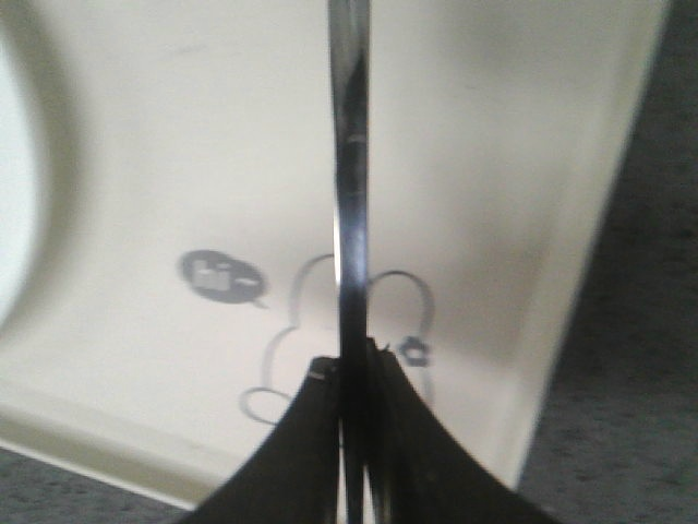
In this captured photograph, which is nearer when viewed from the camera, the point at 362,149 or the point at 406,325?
the point at 362,149

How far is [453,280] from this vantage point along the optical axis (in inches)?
7.24

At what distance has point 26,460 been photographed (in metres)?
0.217

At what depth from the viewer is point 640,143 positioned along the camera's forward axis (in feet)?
0.562

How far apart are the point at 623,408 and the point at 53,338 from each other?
8.11 inches

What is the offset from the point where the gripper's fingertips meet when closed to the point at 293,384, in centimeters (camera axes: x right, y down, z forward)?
(-2.2, 1.7, 8.0)

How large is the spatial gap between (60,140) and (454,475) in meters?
0.173

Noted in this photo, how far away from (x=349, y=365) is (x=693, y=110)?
0.467 feet

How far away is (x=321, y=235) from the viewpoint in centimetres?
18.6

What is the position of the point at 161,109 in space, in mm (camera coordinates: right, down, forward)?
(-62, -47, 182)

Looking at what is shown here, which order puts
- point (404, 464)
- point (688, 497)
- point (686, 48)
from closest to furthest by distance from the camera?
point (404, 464) < point (686, 48) < point (688, 497)

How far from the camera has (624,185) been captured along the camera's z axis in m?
0.174

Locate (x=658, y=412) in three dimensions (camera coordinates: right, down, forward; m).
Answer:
(0.108, 0.056, 0.186)

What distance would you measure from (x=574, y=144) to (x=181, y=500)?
0.615 ft

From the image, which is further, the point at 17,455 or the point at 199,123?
the point at 17,455

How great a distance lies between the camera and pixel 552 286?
0.176 m

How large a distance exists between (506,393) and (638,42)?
0.117 metres

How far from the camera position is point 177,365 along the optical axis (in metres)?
0.199

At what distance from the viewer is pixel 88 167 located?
0.186 meters

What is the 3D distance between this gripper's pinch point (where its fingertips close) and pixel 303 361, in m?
0.081

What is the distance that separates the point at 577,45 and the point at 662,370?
11.1cm

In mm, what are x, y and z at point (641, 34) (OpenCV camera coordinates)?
(86, -63, 158)

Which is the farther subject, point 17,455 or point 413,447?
point 17,455

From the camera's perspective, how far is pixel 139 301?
195 millimetres

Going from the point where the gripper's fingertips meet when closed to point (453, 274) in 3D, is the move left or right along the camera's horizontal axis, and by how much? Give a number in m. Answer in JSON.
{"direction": "right", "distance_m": 0.034}

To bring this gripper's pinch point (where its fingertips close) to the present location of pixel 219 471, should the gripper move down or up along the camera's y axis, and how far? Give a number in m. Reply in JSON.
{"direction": "down", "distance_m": 0.052}

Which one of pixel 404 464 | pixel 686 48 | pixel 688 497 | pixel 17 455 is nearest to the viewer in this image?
pixel 404 464
